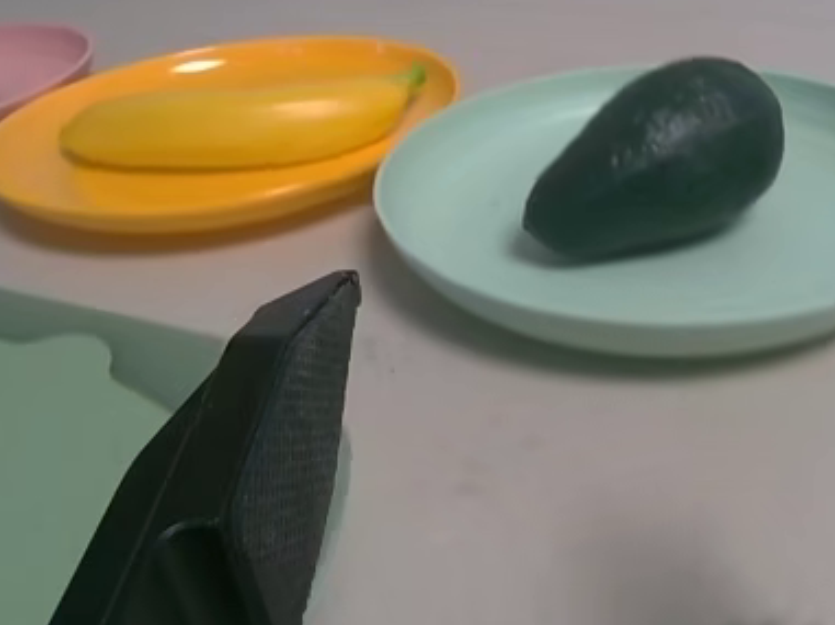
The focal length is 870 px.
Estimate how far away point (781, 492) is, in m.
0.193
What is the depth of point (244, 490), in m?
0.082
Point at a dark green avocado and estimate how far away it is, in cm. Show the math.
Pixel: (680, 150)
Opposite edges: (575, 257), (758, 74)
Span in the image = sqrt((758 - 575)**2 + (257 - 74)**2) = 259 px
Physical span ~ 7.9 cm
Depth = focal length * physical span / span in the image = 870 * 7.9 / 259 = 26.5 cm
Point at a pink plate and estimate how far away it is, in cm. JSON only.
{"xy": [29, 58], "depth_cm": 46.7}
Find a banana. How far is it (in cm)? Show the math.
Pixel: (292, 123)
Opposite edges: (60, 143), (405, 111)
Span in the image = sqrt((405 - 60)**2 + (143 - 111)**2) = 346 px
Physical span ~ 14.3 cm
Depth = focal length * physical span / span in the image = 870 * 14.3 / 346 = 36.0 cm
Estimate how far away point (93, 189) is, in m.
0.334
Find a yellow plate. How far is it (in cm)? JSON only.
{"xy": [18, 163], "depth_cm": 34.3}
